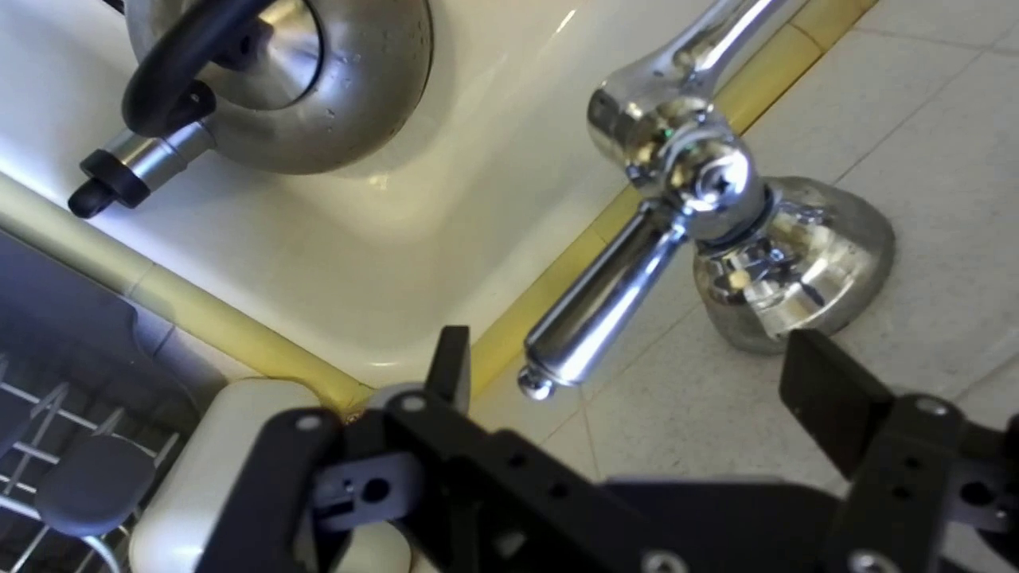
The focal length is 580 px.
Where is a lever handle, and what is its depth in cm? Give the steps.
Pixel: (582, 325)
Opposite edges: (574, 282), (626, 322)
Size in pixels = sqrt((626 - 574)^2 + (322 - 282)^2) = 66 px
Actual size: about 1.6 cm
Distance from the camera = focal length * actual size / size in pixels = 580 * 1.6 / 66 = 14.1 cm
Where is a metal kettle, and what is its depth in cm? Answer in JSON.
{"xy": [277, 82], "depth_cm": 32.9}
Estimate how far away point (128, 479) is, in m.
0.294
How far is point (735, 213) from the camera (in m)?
0.197
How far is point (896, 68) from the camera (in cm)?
25.1
